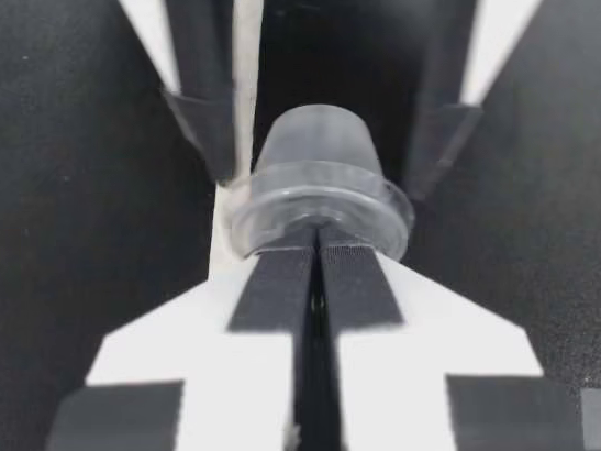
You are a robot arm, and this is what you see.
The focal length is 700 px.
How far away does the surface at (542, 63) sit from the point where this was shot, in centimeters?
Approx. 20.7 cm.
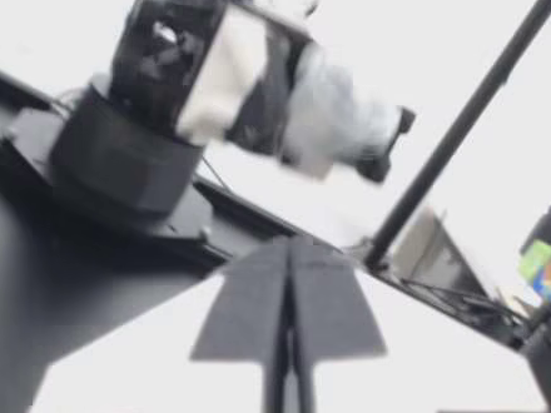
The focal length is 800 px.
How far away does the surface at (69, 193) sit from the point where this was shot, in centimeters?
Approx. 63.7 cm.
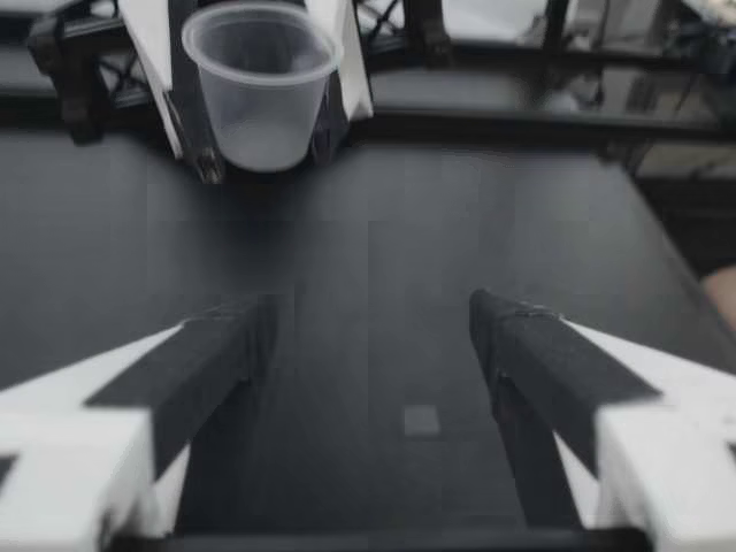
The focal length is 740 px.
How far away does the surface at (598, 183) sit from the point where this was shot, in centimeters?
Approx. 58.2 cm.
